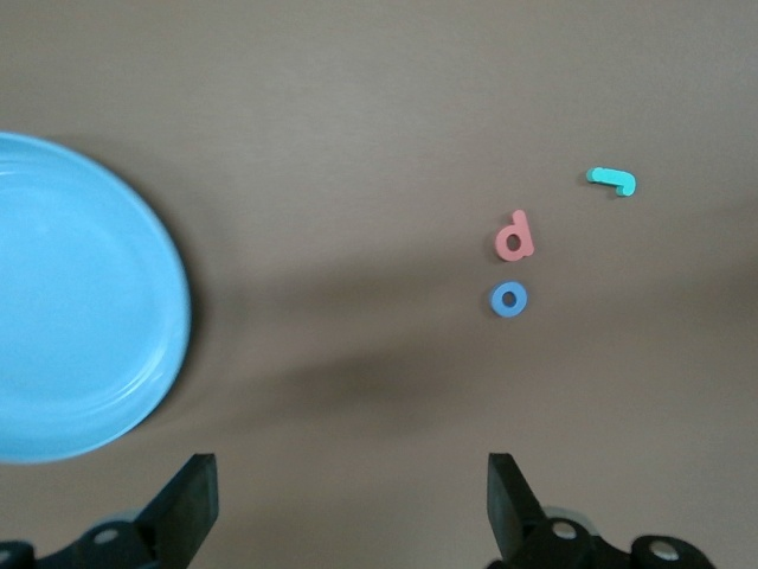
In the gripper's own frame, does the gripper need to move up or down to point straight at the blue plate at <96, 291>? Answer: Up
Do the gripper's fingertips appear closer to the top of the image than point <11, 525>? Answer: Yes
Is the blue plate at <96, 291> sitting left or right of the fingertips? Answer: Left
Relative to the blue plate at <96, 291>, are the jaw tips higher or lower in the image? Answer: Lower
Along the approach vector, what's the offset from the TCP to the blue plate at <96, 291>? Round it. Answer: 13 cm
